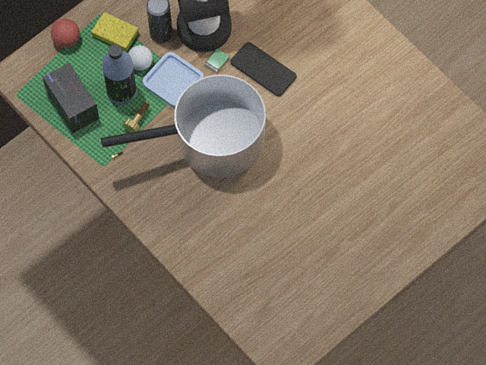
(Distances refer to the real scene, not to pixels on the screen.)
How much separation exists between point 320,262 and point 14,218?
1.299 metres

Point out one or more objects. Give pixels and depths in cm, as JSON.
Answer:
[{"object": "phone", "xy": [263, 68], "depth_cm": 428.1}, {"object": "can", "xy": [159, 20], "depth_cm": 422.6}]

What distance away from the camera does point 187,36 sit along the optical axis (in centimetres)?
429.0

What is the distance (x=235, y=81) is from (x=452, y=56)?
1295 mm

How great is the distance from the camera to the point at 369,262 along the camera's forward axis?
408.2cm

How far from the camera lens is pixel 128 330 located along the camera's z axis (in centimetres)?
496.7

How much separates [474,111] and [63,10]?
121.9 cm

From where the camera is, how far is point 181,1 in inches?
163.73

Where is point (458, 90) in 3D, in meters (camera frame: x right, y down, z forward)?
(0.488, -0.207, 4.257)

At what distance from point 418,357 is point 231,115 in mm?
1037

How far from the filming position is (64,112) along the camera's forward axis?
418.2 centimetres

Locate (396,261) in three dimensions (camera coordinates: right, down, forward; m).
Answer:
(0.334, 0.171, 4.082)

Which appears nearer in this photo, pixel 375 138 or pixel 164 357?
pixel 375 138

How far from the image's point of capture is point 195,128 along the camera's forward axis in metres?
4.224

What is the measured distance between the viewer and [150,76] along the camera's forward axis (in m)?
4.281

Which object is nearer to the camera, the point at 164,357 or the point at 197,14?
the point at 197,14

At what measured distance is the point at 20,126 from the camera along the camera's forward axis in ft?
17.040
